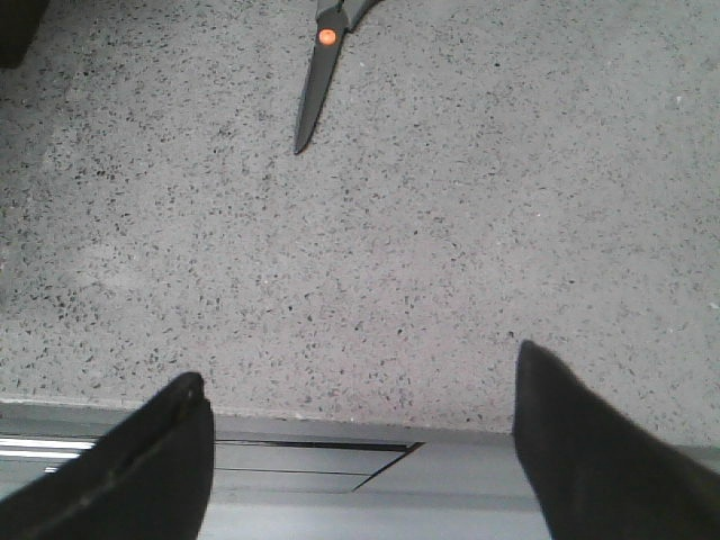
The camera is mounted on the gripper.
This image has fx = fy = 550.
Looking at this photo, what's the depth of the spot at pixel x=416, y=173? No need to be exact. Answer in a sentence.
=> From the viewpoint of this photo, the spot at pixel x=416, y=173 is 29cm away.
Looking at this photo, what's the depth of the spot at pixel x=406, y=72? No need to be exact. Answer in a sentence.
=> From the viewpoint of this photo, the spot at pixel x=406, y=72 is 33cm away.
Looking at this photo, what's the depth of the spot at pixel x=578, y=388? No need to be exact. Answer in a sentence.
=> From the viewpoint of this photo, the spot at pixel x=578, y=388 is 10cm away.
